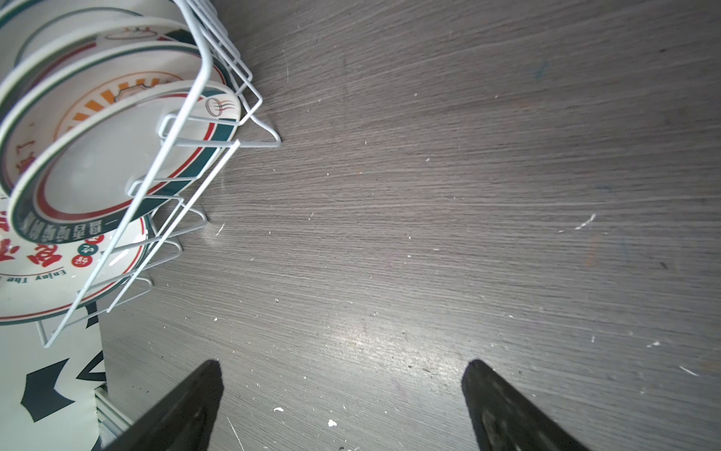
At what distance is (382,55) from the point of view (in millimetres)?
197

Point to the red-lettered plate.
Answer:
(43, 273)

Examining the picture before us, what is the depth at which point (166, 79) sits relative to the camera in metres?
0.167

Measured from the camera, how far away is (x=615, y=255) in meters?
0.145

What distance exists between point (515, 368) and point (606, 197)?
117 mm

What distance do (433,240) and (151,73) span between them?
0.217 m

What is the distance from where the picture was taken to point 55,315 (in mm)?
281

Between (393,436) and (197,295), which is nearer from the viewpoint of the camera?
(393,436)

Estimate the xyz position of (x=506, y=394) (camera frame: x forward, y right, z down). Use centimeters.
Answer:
(7.3, 4.6, 4.5)

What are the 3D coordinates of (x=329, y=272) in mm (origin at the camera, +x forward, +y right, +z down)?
(243, -18, 40)

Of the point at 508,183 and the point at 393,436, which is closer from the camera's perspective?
the point at 508,183

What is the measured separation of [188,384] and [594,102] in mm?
230

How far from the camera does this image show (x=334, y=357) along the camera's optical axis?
0.251 m

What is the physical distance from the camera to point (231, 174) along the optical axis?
0.957 feet

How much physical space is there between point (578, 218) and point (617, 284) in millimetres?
40

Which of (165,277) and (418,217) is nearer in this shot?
(418,217)

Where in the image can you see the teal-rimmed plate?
[98,168]

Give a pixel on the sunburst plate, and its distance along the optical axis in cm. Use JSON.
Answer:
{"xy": [101, 105], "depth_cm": 15.2}

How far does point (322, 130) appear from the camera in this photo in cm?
22.9

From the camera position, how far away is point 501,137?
0.167 m

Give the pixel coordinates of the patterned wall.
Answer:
(47,389)

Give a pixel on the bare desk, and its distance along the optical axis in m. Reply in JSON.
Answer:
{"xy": [428, 195], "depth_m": 0.192}
